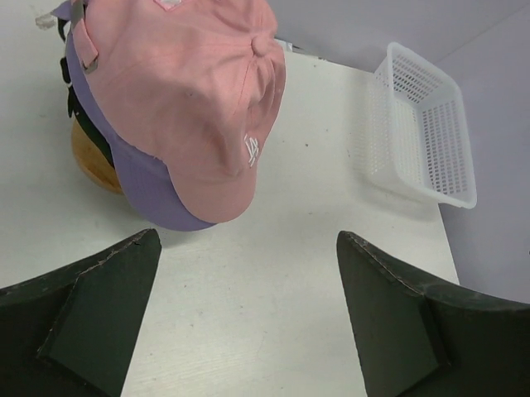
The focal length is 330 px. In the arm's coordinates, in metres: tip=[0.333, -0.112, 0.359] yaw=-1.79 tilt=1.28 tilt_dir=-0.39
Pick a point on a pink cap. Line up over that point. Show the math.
Pink cap: at (190, 91)
Going straight down, the gripper lands at: (127, 290)
Gap right in the picture ≈ -0.017 m (measured in the arm's xy plane; from this camera angle, the point appears right of the landing spot)
Gap up in the picture ≈ 0.116 m
Picture right, in the arm's axes = (cos(yaw), sin(yaw)) = (cos(-1.79), sin(-1.79)) = (-0.217, -0.976)
Picture up, in the arm's axes = (-sin(yaw), cos(yaw)) = (0.976, -0.217)
Move = gap right * picture right + gap up * picture up = -0.017 * (-0.217, -0.976) + 0.116 * (0.976, -0.217) = (0.117, -0.009) m
Target = tip + move = (0.333, -0.112) + (0.117, -0.009) = (0.450, -0.121) m
Length of the move = sqrt(0.117^2 + (-0.009)^2) = 0.117 m
Lined up before the move (within 0.02 m)? 0.117 >= 0.02, so no
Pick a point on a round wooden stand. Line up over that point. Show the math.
Round wooden stand: at (91, 157)
Going straight down, the gripper lands at: (127, 290)
Gap right in the picture ≈ -0.073 m
Gap up in the picture ≈ 0.168 m
Picture right, in the arm's axes = (cos(yaw), sin(yaw)) = (cos(-1.79), sin(-1.79)) = (-0.217, -0.976)
Picture up, in the arm's axes = (-sin(yaw), cos(yaw)) = (0.976, -0.217)
Move = gap right * picture right + gap up * picture up = -0.073 * (-0.217, -0.976) + 0.168 * (0.976, -0.217) = (0.180, 0.035) m
Target = tip + move = (0.333, -0.112) + (0.180, 0.035) = (0.513, -0.077) m
Length of the move = sqrt(0.180^2 + 0.035^2) = 0.183 m
Lined up before the move (within 0.02 m)? 0.183 >= 0.02, so no
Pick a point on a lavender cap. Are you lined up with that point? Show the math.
Lavender cap: at (149, 186)
Going straight down, the gripper lands at: (127, 290)
Gap right in the picture ≈ -0.013 m (measured in the arm's xy plane; from this camera angle, the point appears right of the landing spot)
Gap up in the picture ≈ 0.095 m
Picture right, in the arm's axes = (cos(yaw), sin(yaw)) = (cos(-1.79), sin(-1.79)) = (-0.217, -0.976)
Picture up, in the arm's axes = (-sin(yaw), cos(yaw)) = (0.976, -0.217)
Move = gap right * picture right + gap up * picture up = -0.013 * (-0.217, -0.976) + 0.095 * (0.976, -0.217) = (0.096, -0.008) m
Target = tip + move = (0.333, -0.112) + (0.096, -0.008) = (0.429, -0.120) m
Length of the move = sqrt(0.096^2 + (-0.008)^2) = 0.096 m
Lined up (within 0.02 m)? 0.096 >= 0.02, so no
